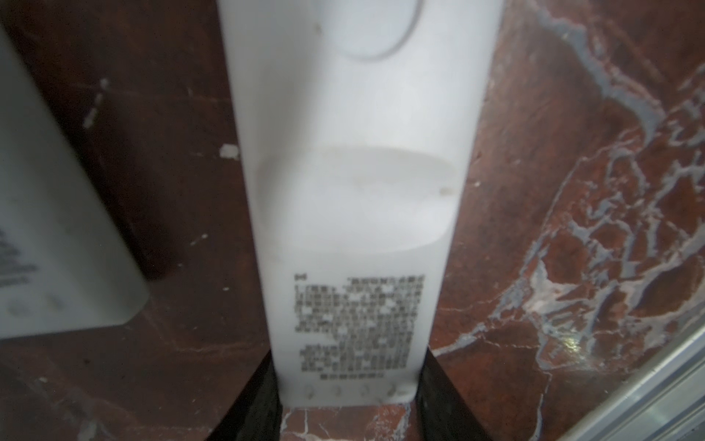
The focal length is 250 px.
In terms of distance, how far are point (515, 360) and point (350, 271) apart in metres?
0.09

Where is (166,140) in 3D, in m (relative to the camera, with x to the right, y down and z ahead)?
(-0.047, -0.019, 0.063)

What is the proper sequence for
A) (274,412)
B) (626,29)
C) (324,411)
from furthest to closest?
1. (324,411)
2. (274,412)
3. (626,29)

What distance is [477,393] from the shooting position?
113mm

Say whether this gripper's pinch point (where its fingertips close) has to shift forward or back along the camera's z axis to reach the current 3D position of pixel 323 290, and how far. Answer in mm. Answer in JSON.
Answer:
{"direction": "back", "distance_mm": 33}

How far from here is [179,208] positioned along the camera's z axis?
7.1 centimetres

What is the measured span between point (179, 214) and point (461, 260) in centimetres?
8.8

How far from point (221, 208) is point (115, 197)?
2.9 cm

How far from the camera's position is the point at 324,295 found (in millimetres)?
62

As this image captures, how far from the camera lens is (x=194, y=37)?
0.05 metres

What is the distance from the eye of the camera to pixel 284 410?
0.211 feet

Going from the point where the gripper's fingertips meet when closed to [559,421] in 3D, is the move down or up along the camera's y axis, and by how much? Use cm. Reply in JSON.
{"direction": "down", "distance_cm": 4.4}

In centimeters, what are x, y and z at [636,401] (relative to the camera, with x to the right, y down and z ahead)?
(13.6, 8.1, 11.8)

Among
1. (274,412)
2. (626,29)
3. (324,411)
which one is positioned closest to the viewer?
(626,29)

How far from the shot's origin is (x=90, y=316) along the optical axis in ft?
0.21

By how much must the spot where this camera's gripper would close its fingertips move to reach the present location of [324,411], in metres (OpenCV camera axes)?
(-0.012, 0.032, 0.020)

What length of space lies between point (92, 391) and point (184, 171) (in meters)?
0.11

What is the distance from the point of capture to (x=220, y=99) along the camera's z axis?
0.195 ft

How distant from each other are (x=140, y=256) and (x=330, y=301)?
6.3cm

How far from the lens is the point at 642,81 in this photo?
6.1 centimetres

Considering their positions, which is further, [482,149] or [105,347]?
[105,347]

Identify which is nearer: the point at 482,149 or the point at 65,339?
the point at 482,149

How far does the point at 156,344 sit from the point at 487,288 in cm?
12.3

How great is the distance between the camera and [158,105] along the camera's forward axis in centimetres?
6.0

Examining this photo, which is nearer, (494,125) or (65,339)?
(494,125)

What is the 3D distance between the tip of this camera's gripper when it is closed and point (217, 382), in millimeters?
57

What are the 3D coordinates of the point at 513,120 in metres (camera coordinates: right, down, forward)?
(0.042, -0.024, 0.064)
